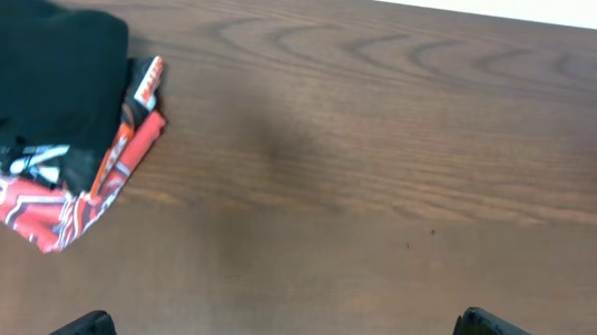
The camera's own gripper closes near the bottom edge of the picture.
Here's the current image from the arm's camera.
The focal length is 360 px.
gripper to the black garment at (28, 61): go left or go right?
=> left
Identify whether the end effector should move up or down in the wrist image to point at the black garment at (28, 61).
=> up
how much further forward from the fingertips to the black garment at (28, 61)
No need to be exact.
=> 268 millimeters
